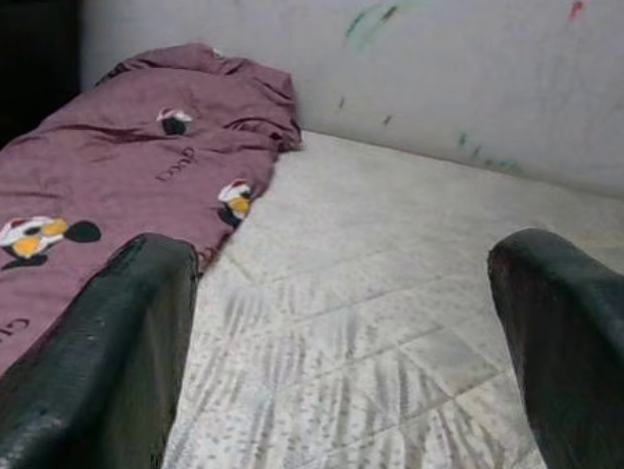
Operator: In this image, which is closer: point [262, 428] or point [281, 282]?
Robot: Point [262, 428].
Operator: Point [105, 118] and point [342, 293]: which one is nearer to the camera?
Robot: Point [342, 293].
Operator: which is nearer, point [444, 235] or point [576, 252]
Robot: Point [576, 252].
